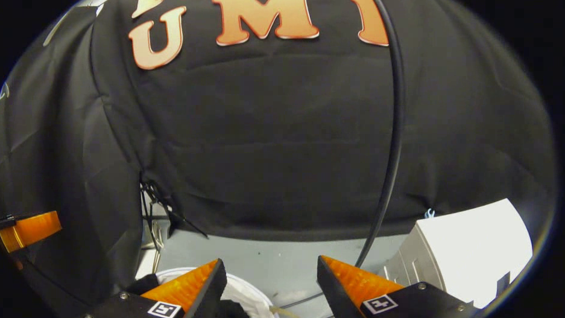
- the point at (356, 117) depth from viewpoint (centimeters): 70.8
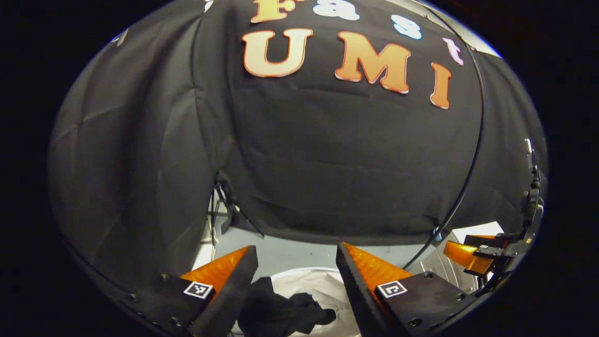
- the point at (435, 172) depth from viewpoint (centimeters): 70.8
